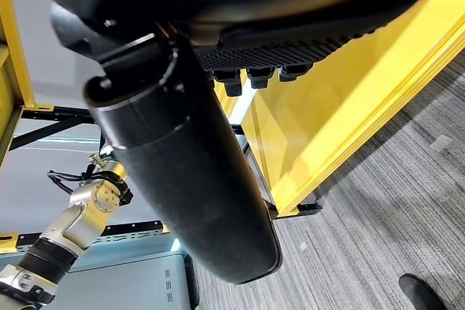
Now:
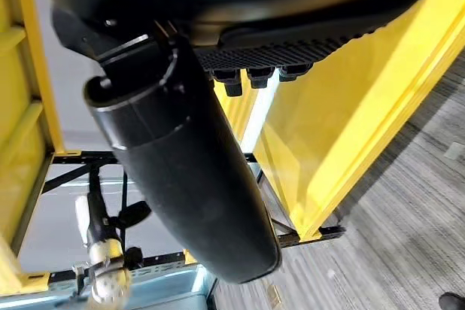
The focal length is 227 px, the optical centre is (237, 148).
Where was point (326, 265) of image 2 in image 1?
[300, 239]
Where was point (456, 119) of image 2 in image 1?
[449, 111]
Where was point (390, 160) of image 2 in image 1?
[376, 146]
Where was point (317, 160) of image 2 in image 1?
[306, 138]
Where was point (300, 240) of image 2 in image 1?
[278, 215]
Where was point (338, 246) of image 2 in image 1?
[313, 222]
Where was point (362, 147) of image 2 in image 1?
[352, 131]
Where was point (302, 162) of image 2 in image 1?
[290, 139]
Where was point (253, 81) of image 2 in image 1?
on the gripper
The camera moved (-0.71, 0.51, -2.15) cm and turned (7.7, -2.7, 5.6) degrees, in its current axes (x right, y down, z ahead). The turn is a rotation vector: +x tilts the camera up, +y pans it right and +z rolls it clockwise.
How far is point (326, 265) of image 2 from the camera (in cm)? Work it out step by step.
In image 1: (300, 239)
Lens distortion: small
With the camera's turn undone = (300, 239) rotated by (-7.7, 2.7, -5.6) degrees = (327, 271)
Parallax in y = 271 - 265 = 6 px, too small to triangulate
Depth ≈ 89.1 cm
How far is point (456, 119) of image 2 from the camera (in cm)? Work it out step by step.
In image 1: (449, 111)
Lens distortion: small
With the camera's turn undone = (449, 111) rotated by (-7.7, 2.7, -5.6) degrees = (462, 119)
Parallax in x = 462 - 456 = 6 px, too small to triangulate
Depth ≈ 55.2 cm
